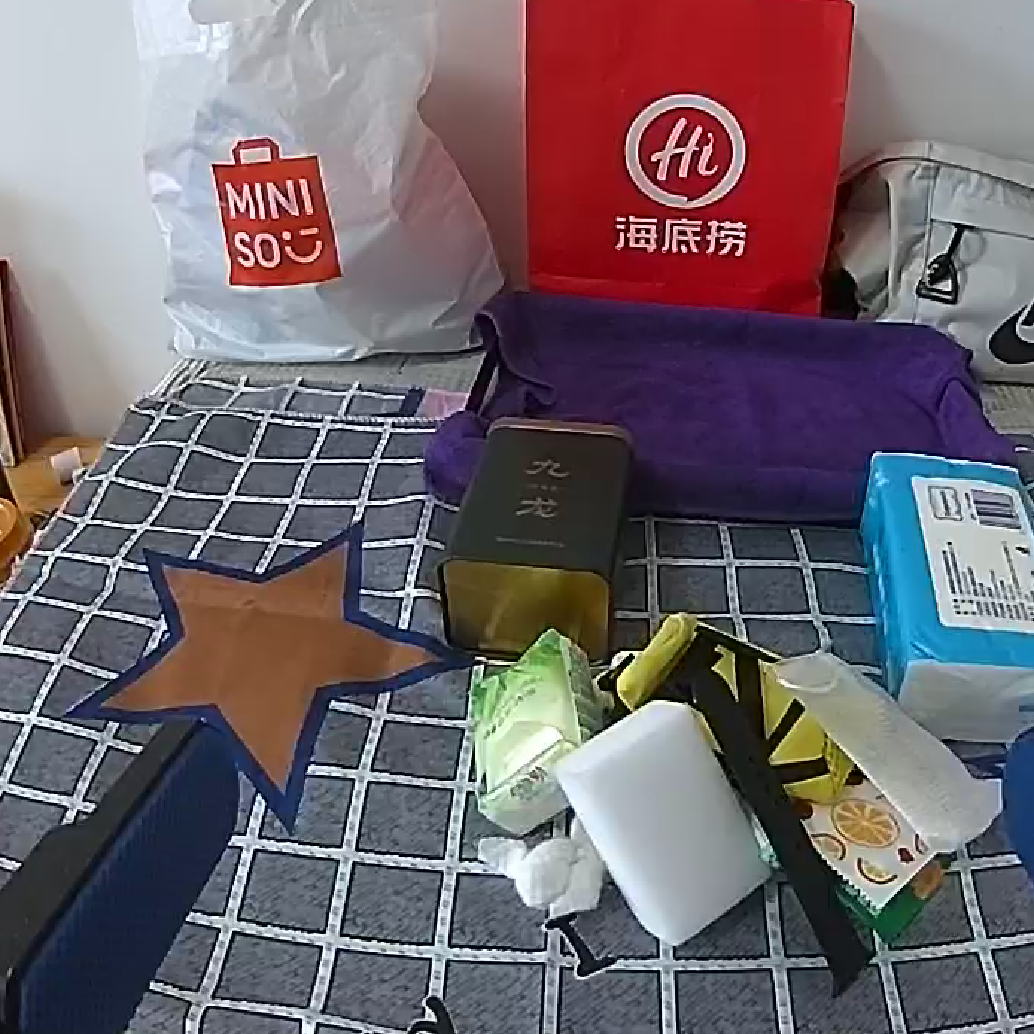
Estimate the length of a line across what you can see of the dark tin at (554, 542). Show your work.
Real size ≈ 7.8 cm
Edges: (452, 531), (619, 549)
Apparent size = √((619 − 452)² + (549 − 531)²) = 168 px
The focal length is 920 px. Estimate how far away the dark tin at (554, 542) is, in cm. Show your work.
Depth = focal length × real size ÷ apparent size = 920 × 7.8 ÷ 168 = 42.7 cm
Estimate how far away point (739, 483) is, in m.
0.516
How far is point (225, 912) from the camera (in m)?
0.308
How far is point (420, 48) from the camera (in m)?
0.534
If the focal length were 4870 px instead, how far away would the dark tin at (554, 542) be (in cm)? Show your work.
Depth = focal length × real size ÷ apparent size = 4870 × 7.8 ÷ 168 = 226.1 cm
